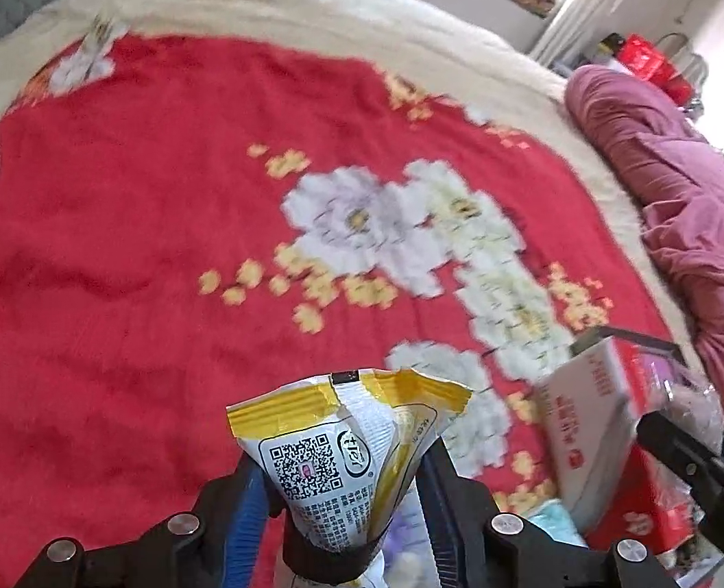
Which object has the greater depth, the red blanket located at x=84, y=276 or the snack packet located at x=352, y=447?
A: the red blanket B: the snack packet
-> A
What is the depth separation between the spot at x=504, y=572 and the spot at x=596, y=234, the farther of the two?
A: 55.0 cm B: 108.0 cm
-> A
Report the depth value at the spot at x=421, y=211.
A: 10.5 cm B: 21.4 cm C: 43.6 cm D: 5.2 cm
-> C
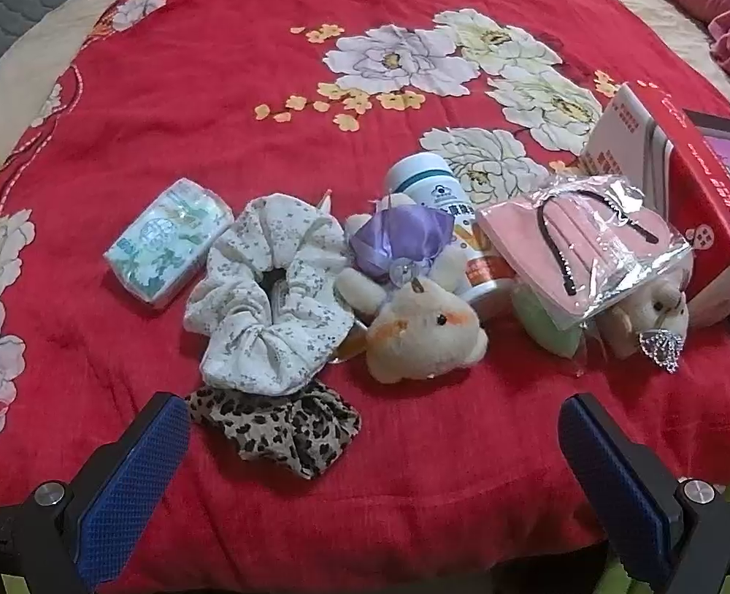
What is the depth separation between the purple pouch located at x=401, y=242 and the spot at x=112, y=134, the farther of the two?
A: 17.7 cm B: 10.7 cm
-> B
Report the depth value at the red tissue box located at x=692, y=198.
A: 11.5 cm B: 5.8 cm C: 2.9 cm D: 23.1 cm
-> D
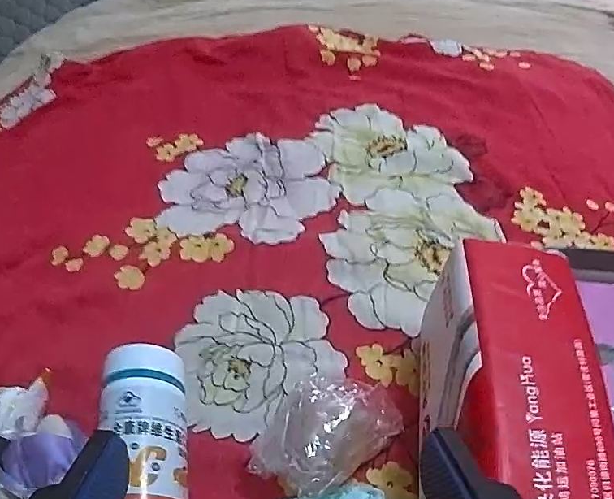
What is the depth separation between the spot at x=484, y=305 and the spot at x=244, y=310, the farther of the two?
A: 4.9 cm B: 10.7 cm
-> B
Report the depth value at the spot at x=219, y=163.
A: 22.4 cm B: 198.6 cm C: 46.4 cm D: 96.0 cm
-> C
